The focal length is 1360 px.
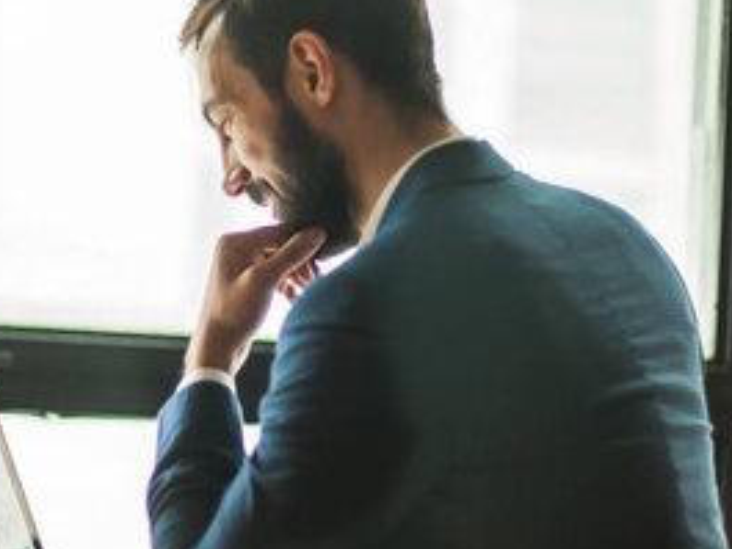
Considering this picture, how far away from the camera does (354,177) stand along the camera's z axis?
1.36 meters

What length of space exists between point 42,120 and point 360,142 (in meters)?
0.73

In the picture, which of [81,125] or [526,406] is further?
[81,125]

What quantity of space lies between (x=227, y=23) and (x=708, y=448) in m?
0.64

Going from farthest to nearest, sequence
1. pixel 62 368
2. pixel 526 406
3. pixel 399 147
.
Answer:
pixel 62 368, pixel 399 147, pixel 526 406

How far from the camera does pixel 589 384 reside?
42.2 inches

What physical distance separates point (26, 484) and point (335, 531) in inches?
37.0

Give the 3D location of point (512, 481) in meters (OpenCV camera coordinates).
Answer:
(0.11, 0.16, 1.06)

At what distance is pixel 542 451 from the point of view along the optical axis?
105 centimetres

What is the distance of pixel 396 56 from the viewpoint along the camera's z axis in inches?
53.4

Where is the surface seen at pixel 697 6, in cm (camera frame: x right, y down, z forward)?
(49, -39, 202)

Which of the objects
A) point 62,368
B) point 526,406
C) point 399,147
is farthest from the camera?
point 62,368

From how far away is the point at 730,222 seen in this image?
6.43 feet

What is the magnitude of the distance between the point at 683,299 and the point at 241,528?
17.4 inches

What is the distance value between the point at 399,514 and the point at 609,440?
0.58ft

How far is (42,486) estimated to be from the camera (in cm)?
191

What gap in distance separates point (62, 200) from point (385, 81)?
2.42ft

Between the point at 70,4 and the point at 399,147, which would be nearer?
the point at 399,147

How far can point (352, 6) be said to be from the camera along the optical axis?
4.46 ft

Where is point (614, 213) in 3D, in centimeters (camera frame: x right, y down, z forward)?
(22, -5, 123)

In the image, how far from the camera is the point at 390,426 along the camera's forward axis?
1.08 metres

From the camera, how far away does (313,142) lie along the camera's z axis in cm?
137

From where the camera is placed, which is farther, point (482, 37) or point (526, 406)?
point (482, 37)
